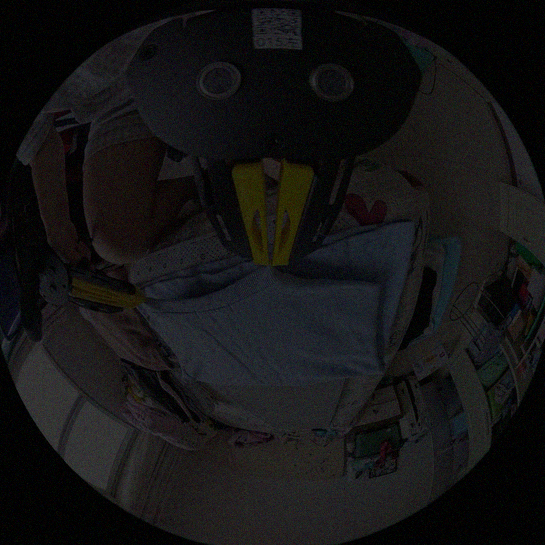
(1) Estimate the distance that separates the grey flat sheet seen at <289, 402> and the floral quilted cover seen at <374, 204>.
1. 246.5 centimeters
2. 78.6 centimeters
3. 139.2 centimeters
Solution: 2
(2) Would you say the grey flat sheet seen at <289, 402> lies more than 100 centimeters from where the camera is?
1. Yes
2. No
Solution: 2
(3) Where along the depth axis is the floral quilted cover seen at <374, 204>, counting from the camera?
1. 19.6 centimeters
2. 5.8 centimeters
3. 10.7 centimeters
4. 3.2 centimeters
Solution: 1
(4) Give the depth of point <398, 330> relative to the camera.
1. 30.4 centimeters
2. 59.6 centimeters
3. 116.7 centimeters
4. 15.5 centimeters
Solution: 1
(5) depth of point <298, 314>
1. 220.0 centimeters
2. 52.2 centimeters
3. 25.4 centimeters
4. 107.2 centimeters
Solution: 3
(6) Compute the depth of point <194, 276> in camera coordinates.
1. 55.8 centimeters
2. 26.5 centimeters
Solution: 2
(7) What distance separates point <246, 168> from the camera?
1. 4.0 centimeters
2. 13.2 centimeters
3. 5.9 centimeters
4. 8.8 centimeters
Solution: 3
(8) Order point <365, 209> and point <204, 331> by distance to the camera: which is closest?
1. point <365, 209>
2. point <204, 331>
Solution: 1
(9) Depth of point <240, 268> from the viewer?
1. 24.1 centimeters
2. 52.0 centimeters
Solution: 1
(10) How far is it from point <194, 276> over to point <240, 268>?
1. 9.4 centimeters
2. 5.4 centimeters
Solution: 1
